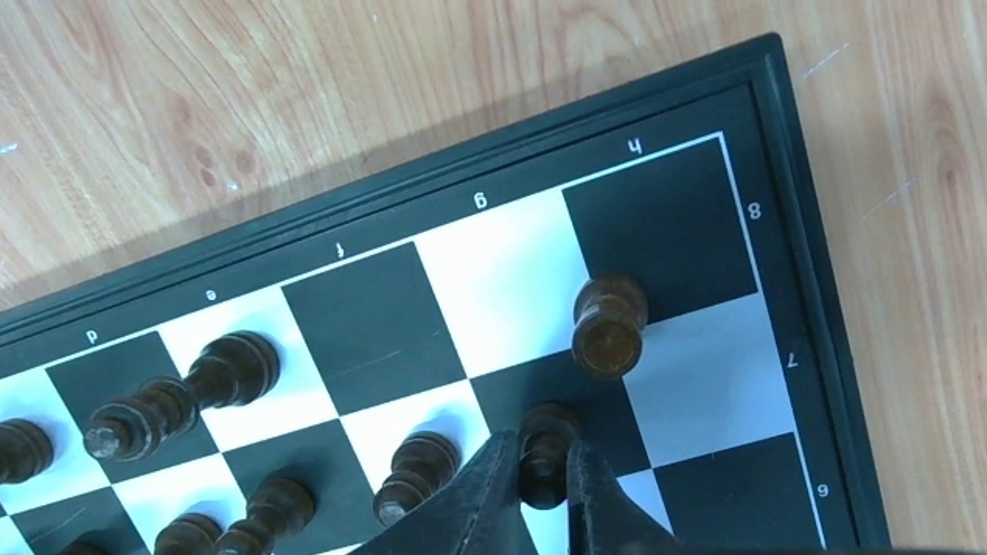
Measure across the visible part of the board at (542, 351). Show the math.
Real size: about 20.4 cm
Endpoints: (57, 457), (833, 289)
Apparent size = sqrt((833 - 57)^2 + (457 - 289)^2) = 794 px
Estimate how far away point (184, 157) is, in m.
0.171
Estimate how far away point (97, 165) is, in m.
0.174
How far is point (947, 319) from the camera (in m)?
0.168
